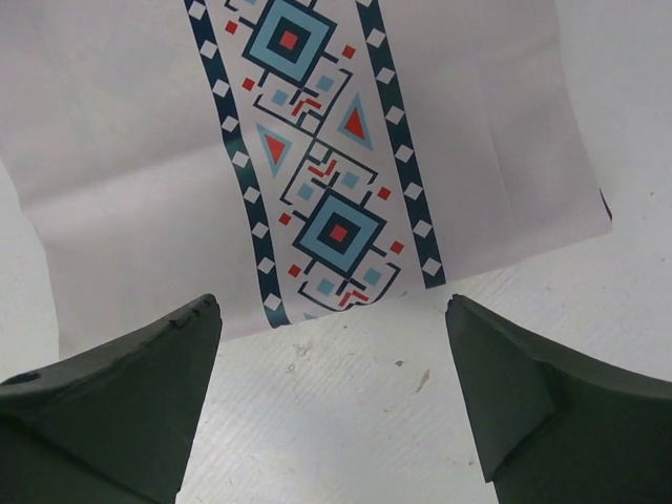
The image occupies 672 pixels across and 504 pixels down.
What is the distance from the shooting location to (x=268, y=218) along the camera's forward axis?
203 mm

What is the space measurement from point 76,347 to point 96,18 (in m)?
0.179

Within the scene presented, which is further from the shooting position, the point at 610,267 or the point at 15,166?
the point at 15,166

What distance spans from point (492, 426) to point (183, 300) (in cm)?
16.6

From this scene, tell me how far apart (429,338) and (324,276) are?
0.223 ft

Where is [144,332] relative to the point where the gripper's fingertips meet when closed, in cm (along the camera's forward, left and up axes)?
(-4.5, 4.8, -0.2)

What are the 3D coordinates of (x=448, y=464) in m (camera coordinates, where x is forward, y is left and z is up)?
(0.230, -0.063, -0.119)

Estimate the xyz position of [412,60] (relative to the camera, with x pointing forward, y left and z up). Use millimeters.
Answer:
(185, -34, 88)

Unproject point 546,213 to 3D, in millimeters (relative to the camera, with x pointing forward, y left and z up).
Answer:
(180, -92, 18)

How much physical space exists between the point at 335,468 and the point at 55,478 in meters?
0.199

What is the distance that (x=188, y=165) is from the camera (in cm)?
20.6

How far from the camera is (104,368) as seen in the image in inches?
3.16

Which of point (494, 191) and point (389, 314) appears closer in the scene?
point (494, 191)

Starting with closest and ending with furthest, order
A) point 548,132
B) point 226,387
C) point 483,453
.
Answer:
1. point 483,453
2. point 548,132
3. point 226,387

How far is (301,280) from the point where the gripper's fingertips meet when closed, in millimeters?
50

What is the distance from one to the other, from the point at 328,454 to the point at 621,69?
246 mm

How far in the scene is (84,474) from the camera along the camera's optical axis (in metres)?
0.071

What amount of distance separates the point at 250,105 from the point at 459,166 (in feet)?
0.340

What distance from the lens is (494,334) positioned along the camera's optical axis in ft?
0.348

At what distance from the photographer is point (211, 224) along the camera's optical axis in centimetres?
20.8

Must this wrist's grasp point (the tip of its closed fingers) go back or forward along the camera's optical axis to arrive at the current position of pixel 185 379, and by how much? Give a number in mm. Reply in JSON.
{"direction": "back", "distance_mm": 35}

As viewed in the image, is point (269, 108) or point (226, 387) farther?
point (226, 387)

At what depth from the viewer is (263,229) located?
8.02 inches

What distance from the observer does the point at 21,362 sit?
0.245m

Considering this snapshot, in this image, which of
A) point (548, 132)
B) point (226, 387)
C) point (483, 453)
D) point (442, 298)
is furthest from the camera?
point (226, 387)

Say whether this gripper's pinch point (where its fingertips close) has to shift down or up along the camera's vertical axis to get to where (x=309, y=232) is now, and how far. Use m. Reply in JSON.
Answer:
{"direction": "up", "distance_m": 0.028}

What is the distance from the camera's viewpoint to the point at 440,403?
0.732 feet
